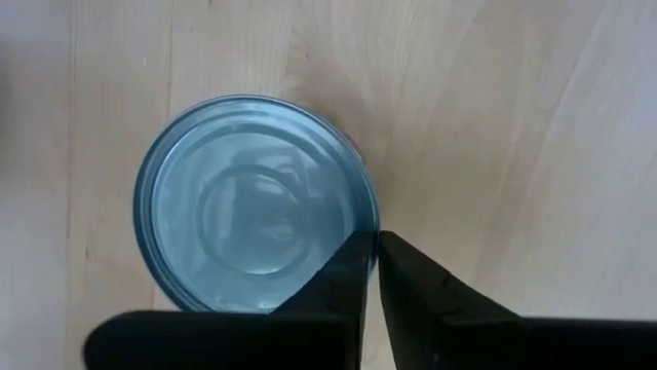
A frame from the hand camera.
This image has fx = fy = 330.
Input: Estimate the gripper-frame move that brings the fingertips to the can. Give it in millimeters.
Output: The fingertips need to go 35 millimetres left, 15 millimetres up and 3 millimetres forward.
